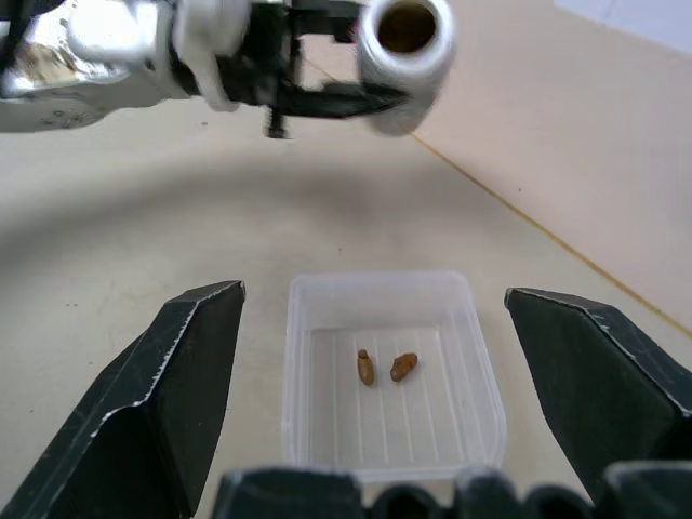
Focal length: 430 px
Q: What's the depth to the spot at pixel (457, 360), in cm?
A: 26.8 cm
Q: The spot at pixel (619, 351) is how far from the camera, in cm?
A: 6.6 cm
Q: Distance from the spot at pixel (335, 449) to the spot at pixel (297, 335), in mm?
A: 71 mm
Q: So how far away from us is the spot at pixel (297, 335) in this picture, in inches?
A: 10.6 in
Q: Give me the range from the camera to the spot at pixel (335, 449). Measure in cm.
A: 23.0 cm
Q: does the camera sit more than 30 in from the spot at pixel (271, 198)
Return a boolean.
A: false
